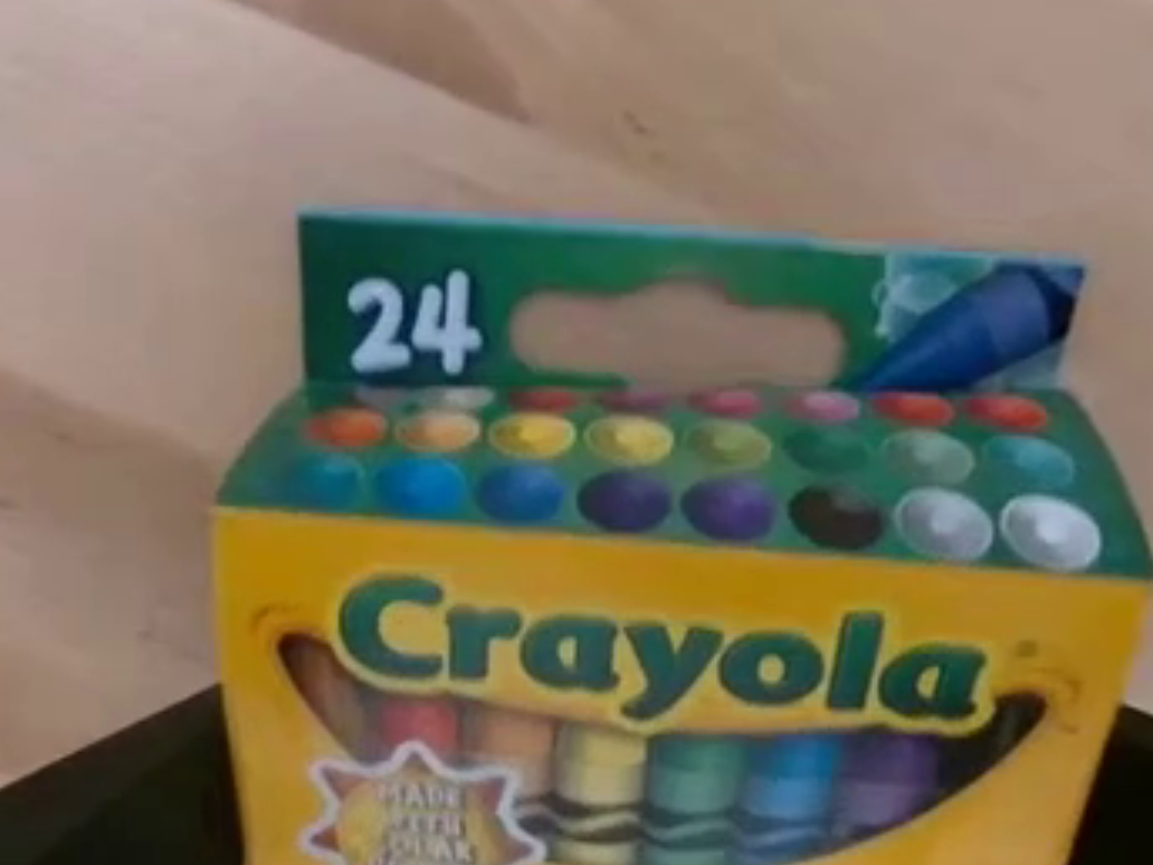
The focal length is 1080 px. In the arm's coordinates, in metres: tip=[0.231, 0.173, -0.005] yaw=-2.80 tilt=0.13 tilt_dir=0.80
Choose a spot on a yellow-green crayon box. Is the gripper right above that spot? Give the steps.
Yellow-green crayon box: at (682, 772)
Going straight down, the gripper lands at: (681, 718)
Error right in the image ≈ 0.001 m
Error up in the image ≈ 0.005 m (measured in the arm's xy plane; from this camera angle, the point appears below the landing spot)
Image right, in the arm's axes = (cos(yaw), sin(yaw)) = (cos(-2.80), sin(-2.80)) = (-0.942, -0.335)
Image up, in the arm's axes = (-sin(yaw), cos(yaw)) = (0.335, -0.942)
Move = error right × image right + error up × image up = 0.001 × (-0.942, -0.335) + 0.005 × (0.335, -0.942) = (0.001, -0.005) m
New position = tip + move = (0.231, 0.173) + (0.001, -0.005) = (0.232, 0.168) m
Length of the move = √(0.001² + (-0.005)²) = 0.005 m
Lined up (within 0.02 m)? 0.005 < 0.02, so yes
